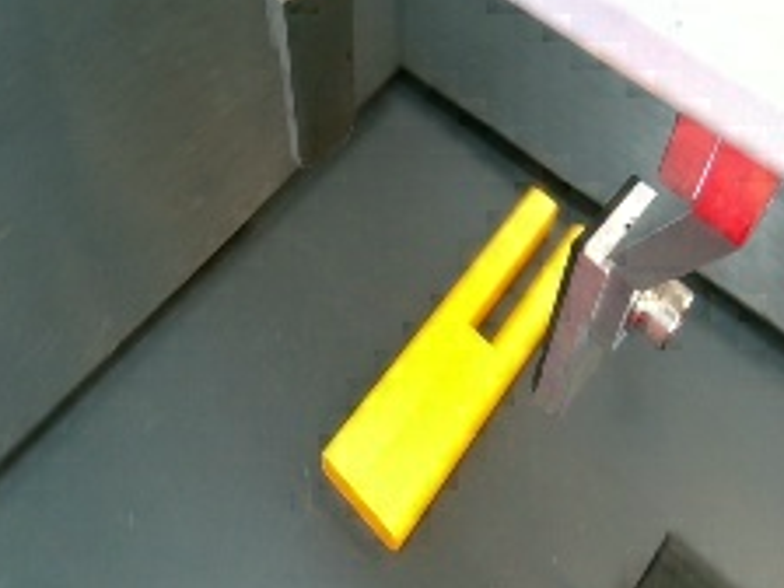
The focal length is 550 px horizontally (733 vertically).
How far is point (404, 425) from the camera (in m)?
0.216
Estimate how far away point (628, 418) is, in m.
0.240
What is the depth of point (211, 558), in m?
0.205
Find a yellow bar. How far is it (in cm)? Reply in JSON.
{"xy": [390, 456], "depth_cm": 21.0}
